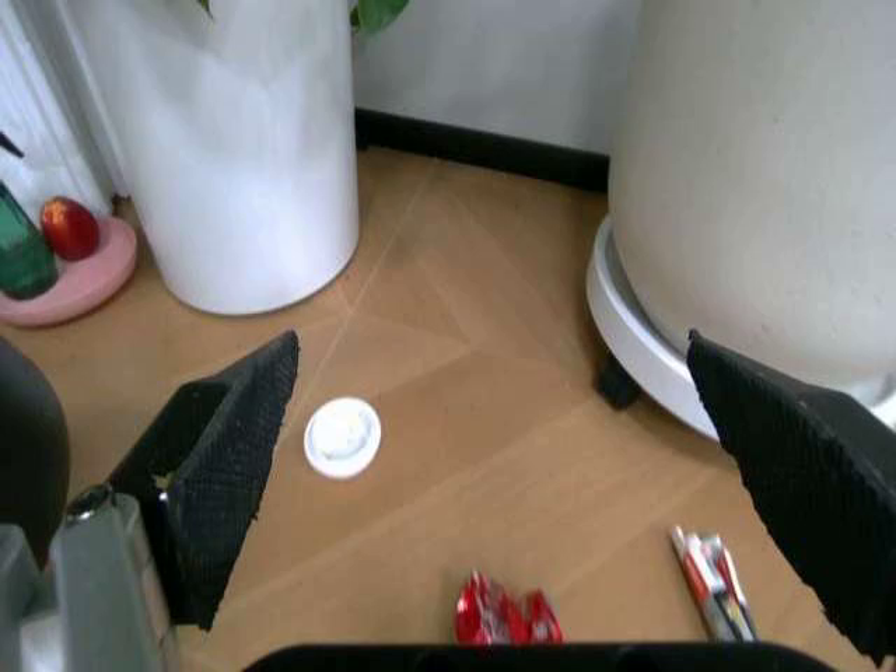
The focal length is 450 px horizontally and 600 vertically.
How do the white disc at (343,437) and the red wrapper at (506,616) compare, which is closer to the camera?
The red wrapper

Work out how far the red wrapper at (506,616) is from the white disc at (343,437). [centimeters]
25.5 centimetres

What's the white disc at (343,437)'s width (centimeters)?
9.4 centimetres

